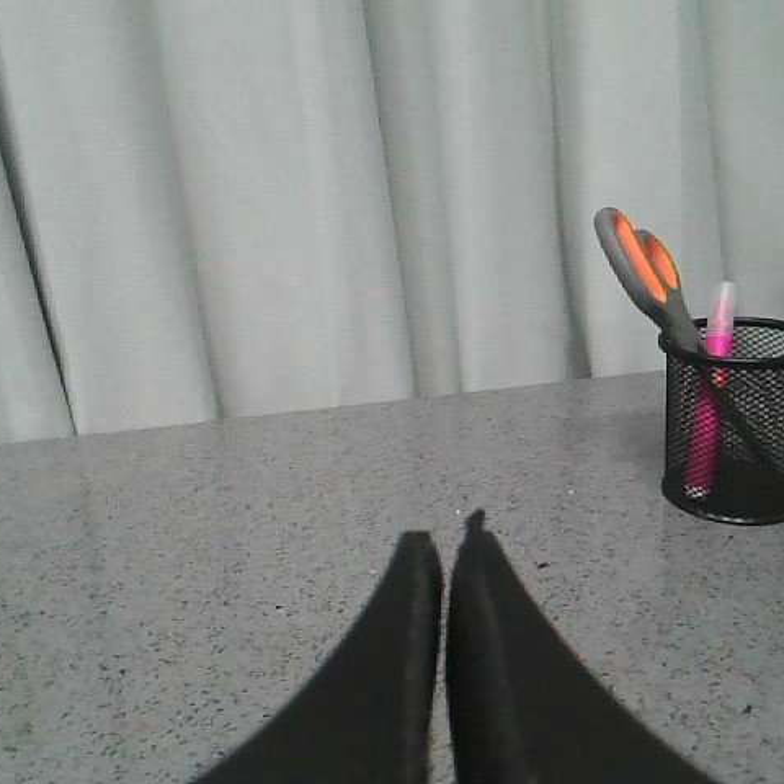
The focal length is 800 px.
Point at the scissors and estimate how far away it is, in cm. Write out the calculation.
Position in the image: (639, 260)
Opposite edges: (614, 209), (684, 348)
Span in pixels = √((684 − 614)² + (348 − 209)²) = 156 px
True span ≈ 9.0 cm
Depth = focal length × true span / span in pixels = 800 × 9.0 / 156 = 46.2 cm
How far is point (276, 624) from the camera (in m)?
0.383
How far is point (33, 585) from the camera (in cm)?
42.6
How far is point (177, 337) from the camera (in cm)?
61.6
